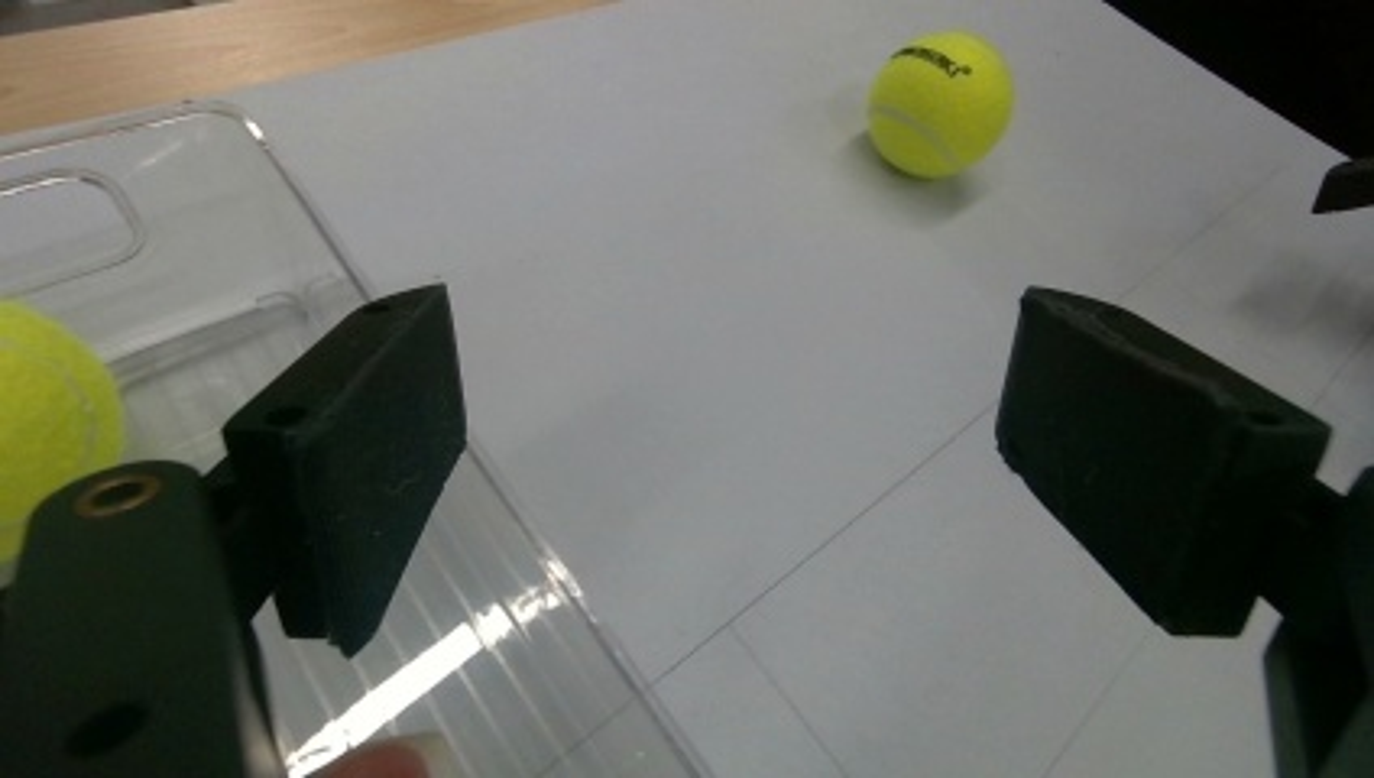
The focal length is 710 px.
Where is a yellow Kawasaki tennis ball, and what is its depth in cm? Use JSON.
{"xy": [941, 95], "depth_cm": 31.5}
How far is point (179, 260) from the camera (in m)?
0.245
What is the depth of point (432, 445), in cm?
9.3
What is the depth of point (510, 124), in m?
0.322
